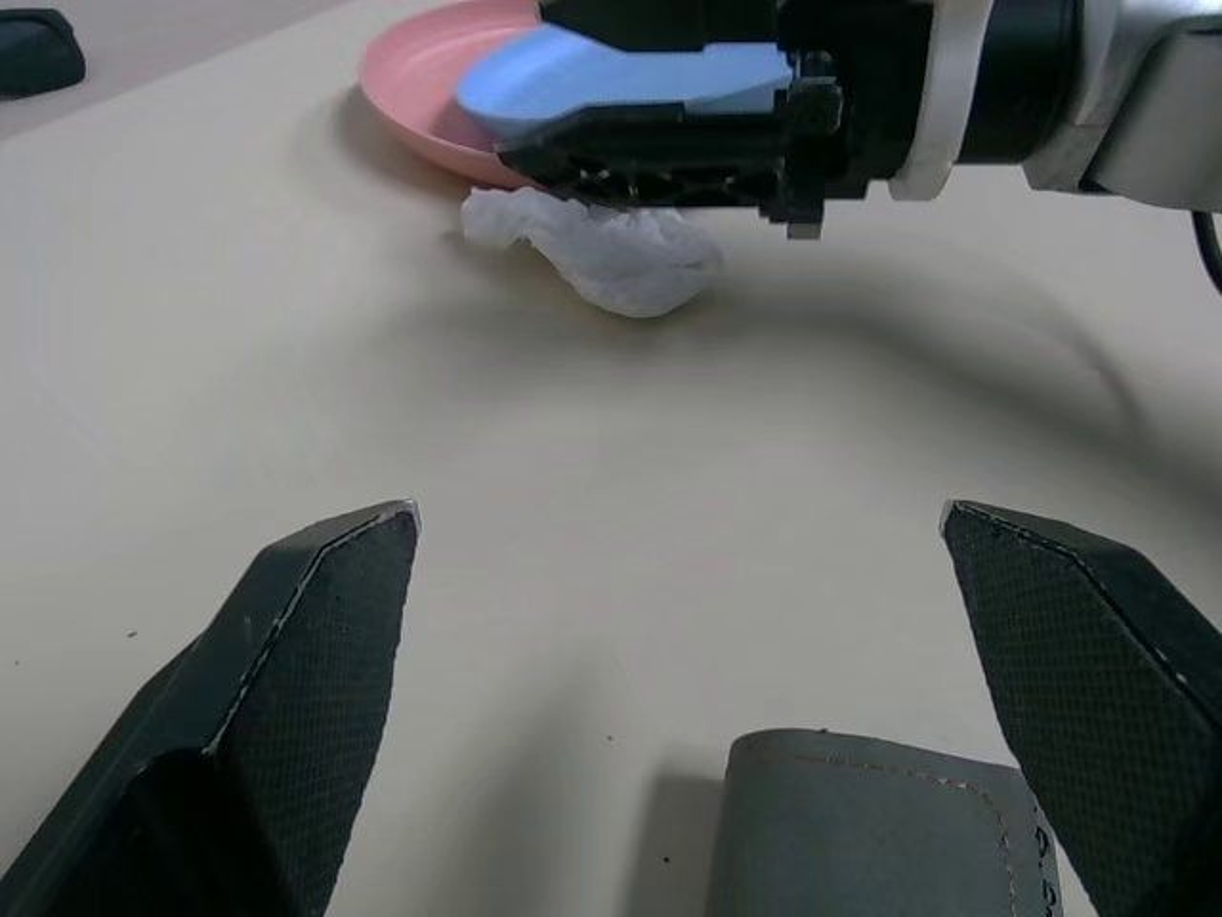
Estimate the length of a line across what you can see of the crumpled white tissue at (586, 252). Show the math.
True size ≈ 10.3 cm
Edges: (462, 233), (717, 274)
Size in pixels = √((717 - 462)² + (274 - 233)²) = 258 px
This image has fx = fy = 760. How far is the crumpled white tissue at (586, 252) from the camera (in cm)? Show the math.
Distance = focal length × true size / size in pixels = 760 × 10.3 / 258 = 30.3 cm
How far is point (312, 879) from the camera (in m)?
0.067
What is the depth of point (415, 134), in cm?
32.1
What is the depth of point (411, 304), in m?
0.279
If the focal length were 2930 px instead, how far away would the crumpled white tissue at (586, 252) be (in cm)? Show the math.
Distance = focal length × true size / size in pixels = 2930 × 10.3 / 258 = 117.0 cm
